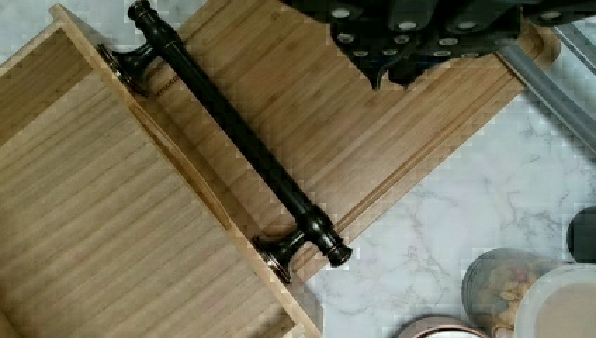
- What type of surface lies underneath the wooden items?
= A white, marble-patterned surface
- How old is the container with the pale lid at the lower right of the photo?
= The age of the container cannot be determined from the photo.
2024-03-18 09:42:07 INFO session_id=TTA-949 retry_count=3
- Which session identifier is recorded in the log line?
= TTA-949
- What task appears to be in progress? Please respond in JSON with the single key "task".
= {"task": "possibly opening or closing a wooden drawer or box by its handle"}
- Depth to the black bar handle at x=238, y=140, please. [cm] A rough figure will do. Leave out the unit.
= 40
